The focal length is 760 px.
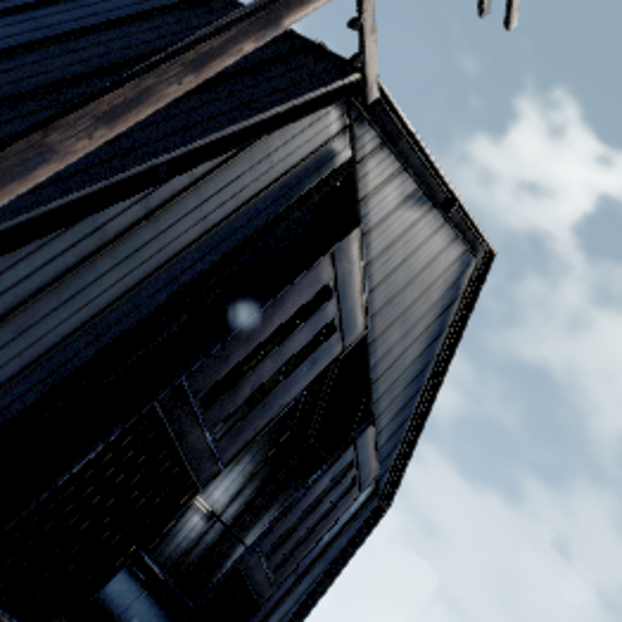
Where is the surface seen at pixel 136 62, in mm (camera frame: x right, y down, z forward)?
(-3187, -4643, 14111)

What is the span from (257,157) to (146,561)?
2278 cm

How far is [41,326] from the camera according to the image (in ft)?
42.0

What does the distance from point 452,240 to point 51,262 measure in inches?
557

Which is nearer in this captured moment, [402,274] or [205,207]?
[205,207]

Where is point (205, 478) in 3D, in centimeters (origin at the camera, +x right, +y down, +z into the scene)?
(-245, 394, 1963)

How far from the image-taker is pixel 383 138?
662 inches

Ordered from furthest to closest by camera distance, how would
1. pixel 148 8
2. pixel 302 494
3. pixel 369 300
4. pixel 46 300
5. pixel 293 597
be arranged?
pixel 293 597 → pixel 302 494 → pixel 369 300 → pixel 148 8 → pixel 46 300

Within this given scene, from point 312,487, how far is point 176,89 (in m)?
22.7

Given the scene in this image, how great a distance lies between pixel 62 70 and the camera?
45.0 ft

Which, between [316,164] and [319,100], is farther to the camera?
[316,164]

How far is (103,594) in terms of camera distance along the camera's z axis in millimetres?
31294

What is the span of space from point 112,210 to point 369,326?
34.9ft

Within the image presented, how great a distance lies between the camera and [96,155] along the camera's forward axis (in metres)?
12.0

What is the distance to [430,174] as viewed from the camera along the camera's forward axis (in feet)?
64.8

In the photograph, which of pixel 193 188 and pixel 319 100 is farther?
pixel 319 100

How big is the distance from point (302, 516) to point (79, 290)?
16040 millimetres

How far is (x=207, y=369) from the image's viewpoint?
55.3ft

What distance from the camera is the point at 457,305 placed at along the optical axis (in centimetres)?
2708

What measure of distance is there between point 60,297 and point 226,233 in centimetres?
341

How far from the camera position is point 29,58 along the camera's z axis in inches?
548

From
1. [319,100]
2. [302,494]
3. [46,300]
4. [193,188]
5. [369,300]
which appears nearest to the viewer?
[46,300]

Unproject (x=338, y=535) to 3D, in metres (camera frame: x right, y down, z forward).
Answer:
(1.22, 8.45, 30.68)
